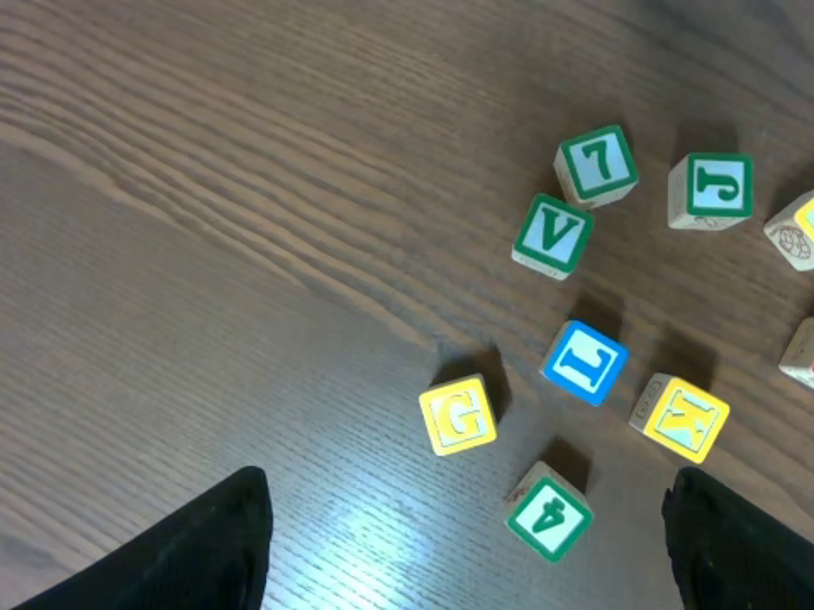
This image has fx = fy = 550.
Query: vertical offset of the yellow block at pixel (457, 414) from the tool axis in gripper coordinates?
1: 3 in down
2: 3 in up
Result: 1
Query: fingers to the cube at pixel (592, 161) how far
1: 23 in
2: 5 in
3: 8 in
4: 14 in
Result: 3
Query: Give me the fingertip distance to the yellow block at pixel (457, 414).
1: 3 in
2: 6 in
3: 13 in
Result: 2
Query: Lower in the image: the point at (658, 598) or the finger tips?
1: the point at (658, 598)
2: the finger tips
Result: 1
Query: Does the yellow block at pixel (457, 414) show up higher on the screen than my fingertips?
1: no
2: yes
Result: 2
